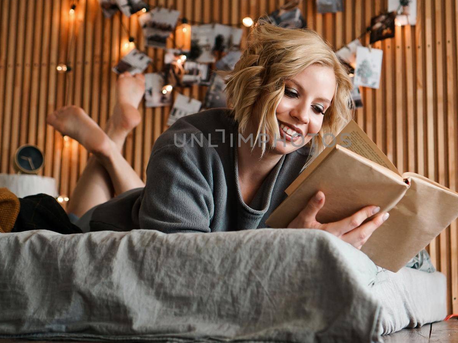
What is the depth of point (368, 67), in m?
2.95
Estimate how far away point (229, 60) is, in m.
3.08
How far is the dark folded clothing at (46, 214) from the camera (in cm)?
169.0
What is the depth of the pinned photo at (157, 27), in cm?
319.7
